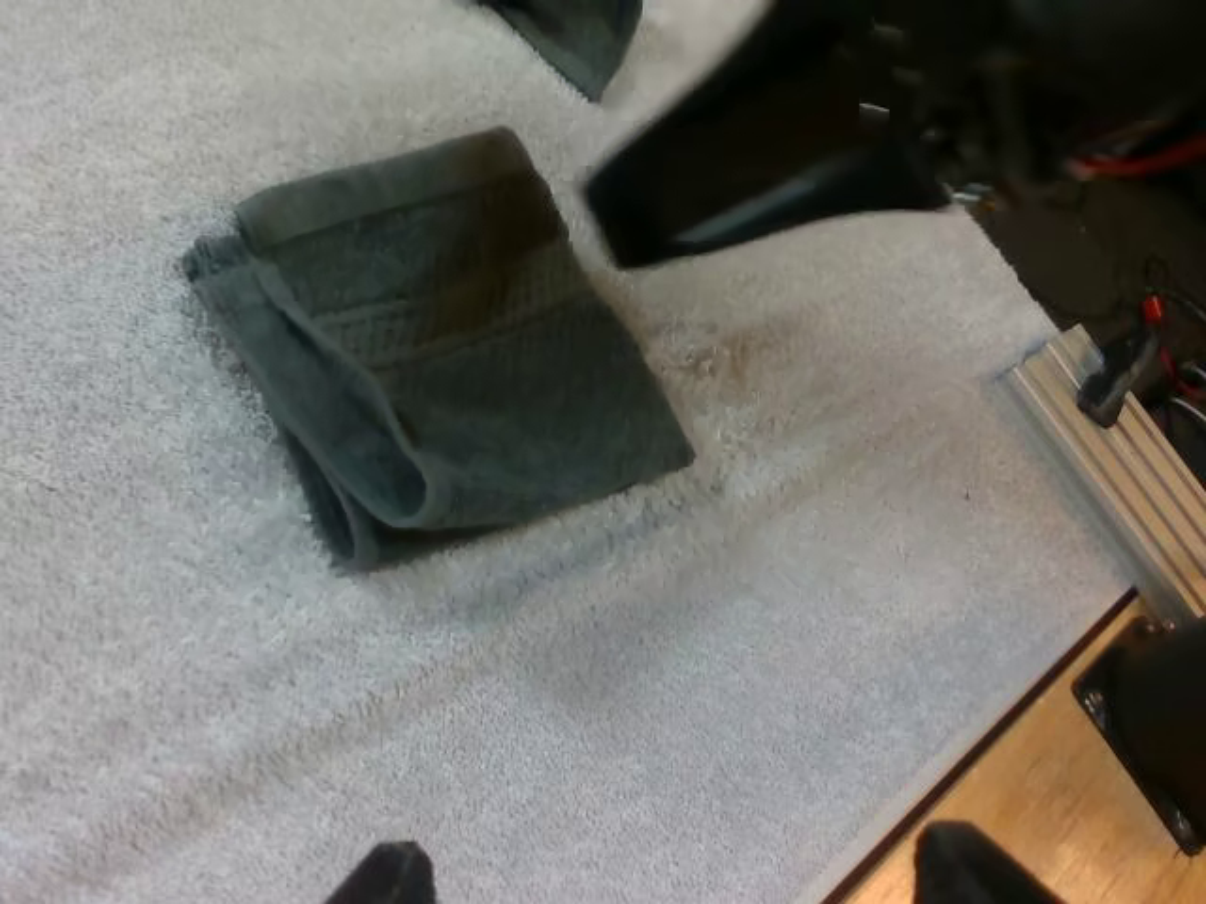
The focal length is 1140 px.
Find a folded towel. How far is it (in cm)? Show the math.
Position in the image: (455, 360)
Opposite edges: (339, 171), (524, 522)
Size in the image = √((524 - 339)² + (522 - 171)²) = 397 px
Real size ≈ 14.5 cm
Distance from the camera = focal length × real size / size in the image = 1140 × 14.5 / 397 = 41.6 cm
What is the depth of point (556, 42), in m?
0.546
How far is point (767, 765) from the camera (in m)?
0.433
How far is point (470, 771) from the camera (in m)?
0.373
